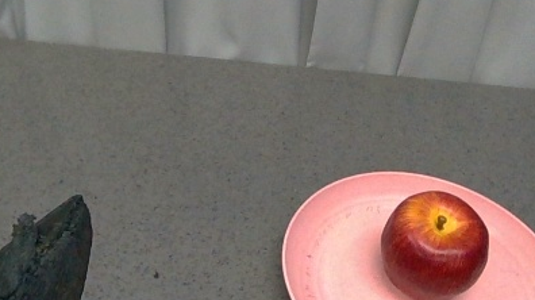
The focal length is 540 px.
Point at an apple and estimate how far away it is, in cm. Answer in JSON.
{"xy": [434, 234], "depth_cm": 39.4}
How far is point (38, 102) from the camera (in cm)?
64.5
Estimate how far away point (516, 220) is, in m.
0.47
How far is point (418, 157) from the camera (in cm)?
59.2
